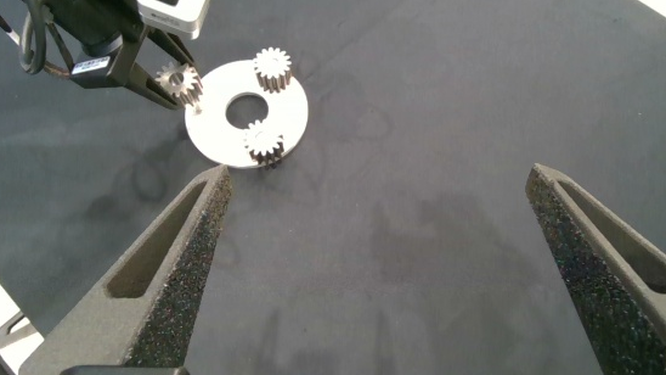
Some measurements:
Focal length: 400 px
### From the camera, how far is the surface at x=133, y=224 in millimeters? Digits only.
408

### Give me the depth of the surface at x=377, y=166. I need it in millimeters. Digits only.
438

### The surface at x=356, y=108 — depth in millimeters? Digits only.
464

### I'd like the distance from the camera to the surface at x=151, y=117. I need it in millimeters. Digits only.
452

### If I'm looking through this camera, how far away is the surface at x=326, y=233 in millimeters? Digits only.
409

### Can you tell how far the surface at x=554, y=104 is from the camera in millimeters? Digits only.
473

